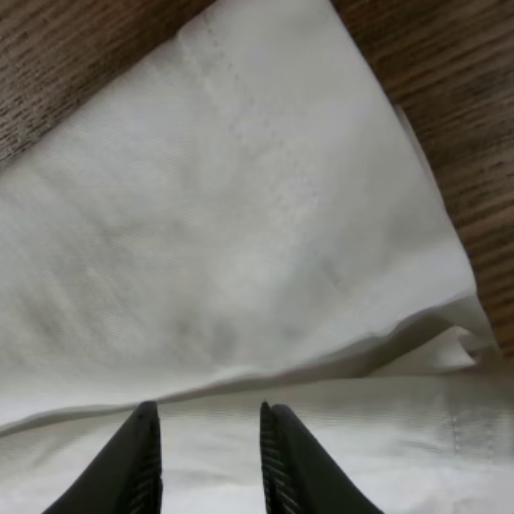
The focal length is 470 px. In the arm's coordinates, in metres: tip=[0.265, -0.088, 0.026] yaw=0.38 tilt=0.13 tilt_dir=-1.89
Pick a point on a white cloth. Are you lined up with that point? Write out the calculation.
White cloth: pixel (211, 249)
Spot straight below the gripper: (231, 321)
Offset right in the picture: about -0.006 m
Offset up in the picture: about 0.021 m
Picture right, in the arm's axes = (cos(yaw), sin(yaw)) = (cos(0.38), sin(0.38)) = (0.929, 0.371)
Picture up, in the arm's axes = (-sin(yaw), cos(yaw)) = (-0.371, 0.929)
Move = offset right * picture right + offset up * picture up = -0.006 * (0.929, 0.371) + 0.021 * (-0.371, 0.929) = (-0.013, 0.017) m
New position = tip + move = (0.265, -0.088) + (-0.013, 0.017) = (0.252, -0.071) m
Distance to move = sqrt((-0.013)^2 + 0.017^2) = 0.021 m
Lined up (within 0.02 m)? 0.021 >= 0.02, so no
